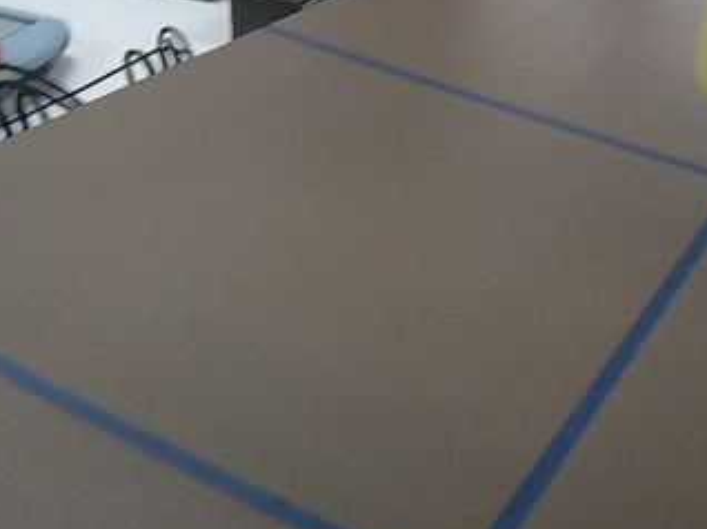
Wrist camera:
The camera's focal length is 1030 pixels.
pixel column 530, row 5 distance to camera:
90 cm
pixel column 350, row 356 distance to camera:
50 cm
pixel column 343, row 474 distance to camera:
44 cm
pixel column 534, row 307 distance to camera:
54 cm
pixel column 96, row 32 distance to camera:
102 cm
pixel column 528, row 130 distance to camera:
71 cm
